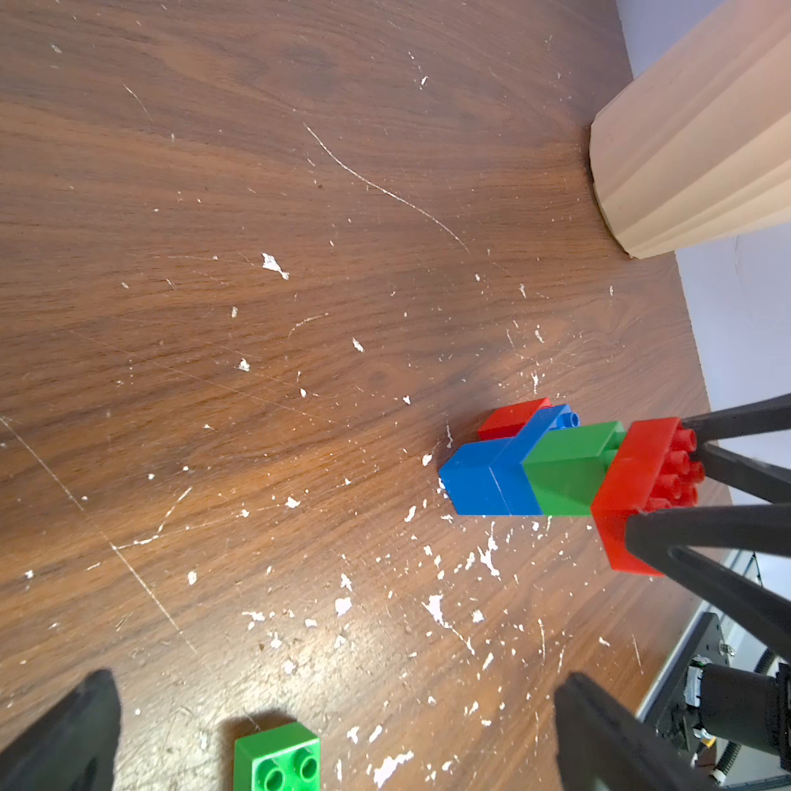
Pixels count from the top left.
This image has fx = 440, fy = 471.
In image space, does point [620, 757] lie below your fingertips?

Yes.

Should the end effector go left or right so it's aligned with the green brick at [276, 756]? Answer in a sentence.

To line up with the green brick at [276, 756], the gripper must shift left.

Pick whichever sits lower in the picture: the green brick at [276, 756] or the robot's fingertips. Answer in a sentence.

The green brick at [276, 756] is lower in the picture.

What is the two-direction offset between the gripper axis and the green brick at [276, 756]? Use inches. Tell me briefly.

You'd move 0.9 in left and 4.2 in down.

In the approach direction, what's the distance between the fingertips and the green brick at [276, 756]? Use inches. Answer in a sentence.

In the pointing direction, the distance still to close between the jaws and the green brick at [276, 756] is 1.6 in.

